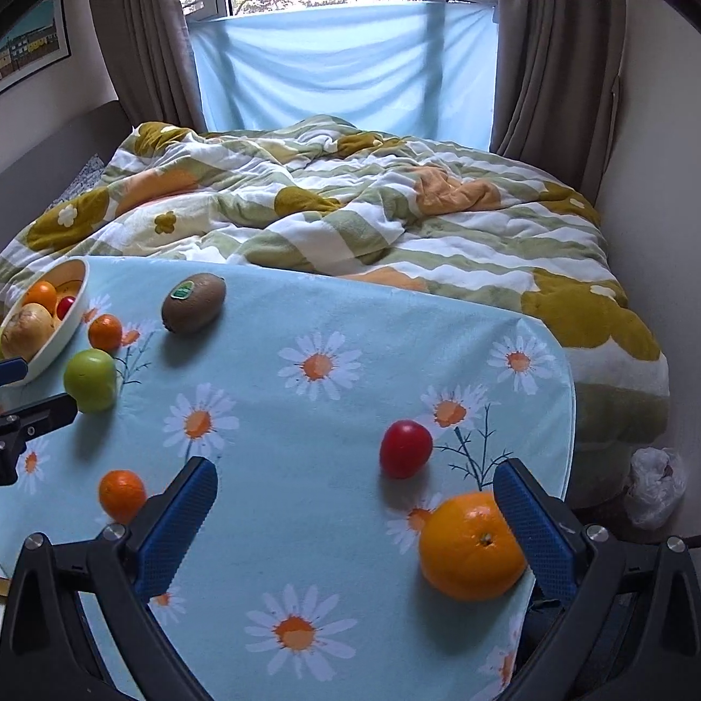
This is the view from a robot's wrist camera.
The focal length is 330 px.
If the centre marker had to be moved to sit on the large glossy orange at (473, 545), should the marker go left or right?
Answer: right
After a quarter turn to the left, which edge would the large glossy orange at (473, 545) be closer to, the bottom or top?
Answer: top
